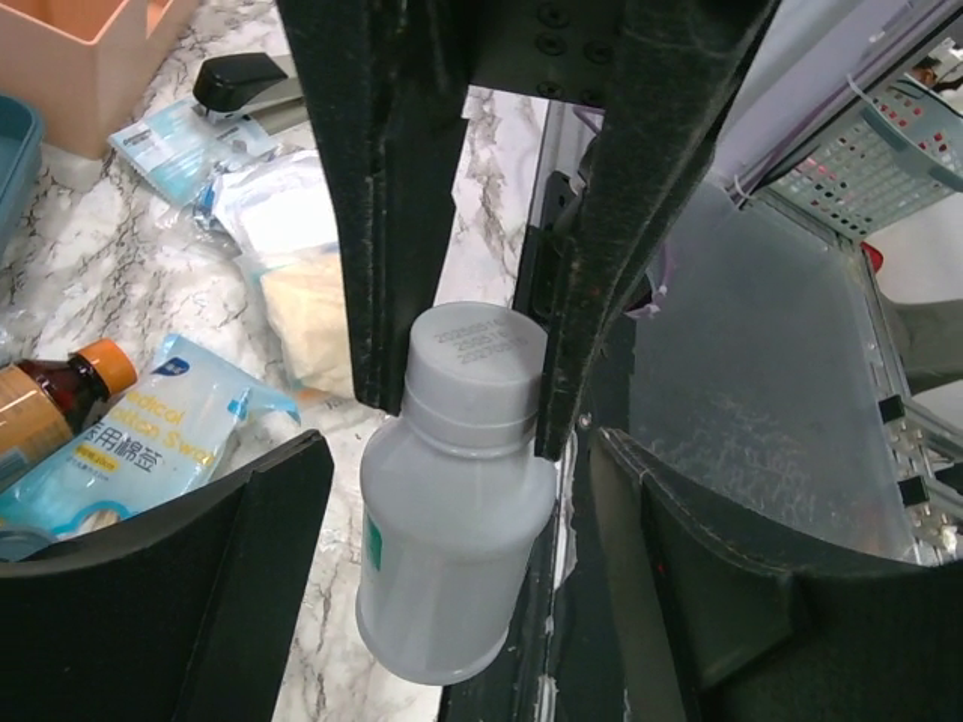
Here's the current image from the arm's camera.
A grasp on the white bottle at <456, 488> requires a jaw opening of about 1.7 inches.
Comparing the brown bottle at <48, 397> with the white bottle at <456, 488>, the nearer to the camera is the white bottle.
